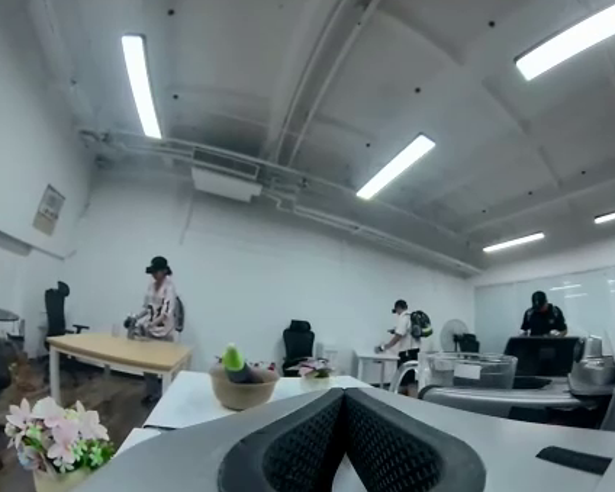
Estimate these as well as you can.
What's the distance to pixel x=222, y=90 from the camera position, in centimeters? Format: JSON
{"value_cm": 232.0}

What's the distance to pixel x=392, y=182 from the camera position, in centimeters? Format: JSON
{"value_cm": 366.4}

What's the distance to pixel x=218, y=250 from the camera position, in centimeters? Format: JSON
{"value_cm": 330.0}

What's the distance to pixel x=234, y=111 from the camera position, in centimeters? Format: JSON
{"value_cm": 260.4}

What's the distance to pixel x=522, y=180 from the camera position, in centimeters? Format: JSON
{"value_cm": 271.3}

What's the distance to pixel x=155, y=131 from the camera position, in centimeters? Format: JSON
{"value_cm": 210.2}

